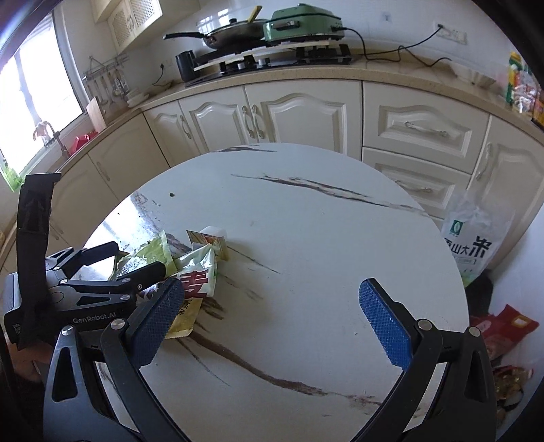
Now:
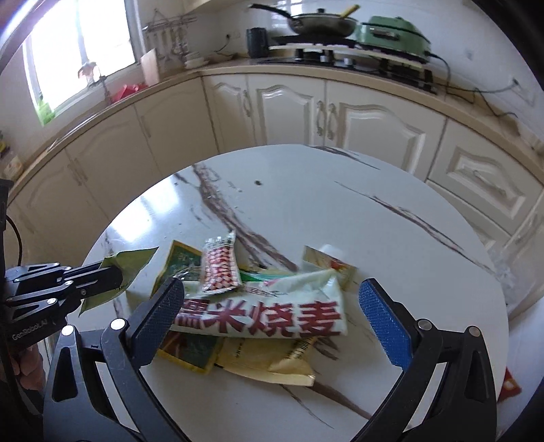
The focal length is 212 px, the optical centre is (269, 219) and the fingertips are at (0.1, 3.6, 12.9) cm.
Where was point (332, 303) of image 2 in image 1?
[205, 270]
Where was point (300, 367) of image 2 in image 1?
[185, 324]
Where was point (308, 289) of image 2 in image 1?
[192, 263]
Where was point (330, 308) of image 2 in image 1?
[203, 274]
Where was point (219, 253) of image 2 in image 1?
[140, 253]
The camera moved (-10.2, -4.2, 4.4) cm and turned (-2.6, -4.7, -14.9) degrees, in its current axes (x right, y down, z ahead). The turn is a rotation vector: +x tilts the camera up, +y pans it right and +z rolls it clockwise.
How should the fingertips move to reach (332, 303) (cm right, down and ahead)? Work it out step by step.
Match in image 1: (205, 270)
Lens distortion: too large to triangulate
Estimated depth ≈ 14.4 cm
Right of the camera ≈ 4.7 cm
Down from the camera ≈ 6.2 cm
From the fingertips = (right, down, depth) - fingertips = (4.7, 6.2, 14.4) - (0.1, 3.6, 12.9) = (4.6, 2.6, 1.5) cm
Between the fingers? no
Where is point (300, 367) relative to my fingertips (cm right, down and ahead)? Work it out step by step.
Match in image 1: (185, 324)
Lens distortion: too large to triangulate
Estimated depth ≈ 12.4 cm
Right of the camera ≈ 2.2 cm
Down from the camera ≈ 10.7 cm
From the fingertips = (right, down, depth) - fingertips = (2.2, 10.7, 12.4) - (0.1, 3.6, 12.9) = (2.1, 7.1, -0.5) cm
Between the fingers? no
